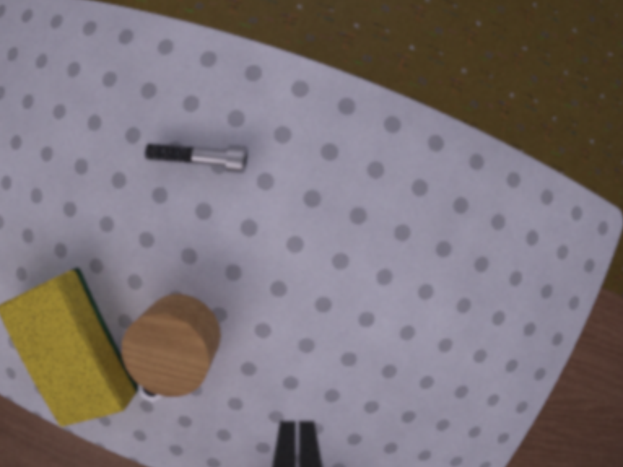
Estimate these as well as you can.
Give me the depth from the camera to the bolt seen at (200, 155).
Approximately 21.8 centimeters
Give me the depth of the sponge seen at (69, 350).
Approximately 21.5 centimeters
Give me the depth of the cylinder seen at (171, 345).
Approximately 20.8 centimeters
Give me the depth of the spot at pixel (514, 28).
Approximately 103.6 centimeters
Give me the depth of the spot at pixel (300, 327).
Approximately 24.7 centimeters
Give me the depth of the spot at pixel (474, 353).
Approximately 25.4 centimeters
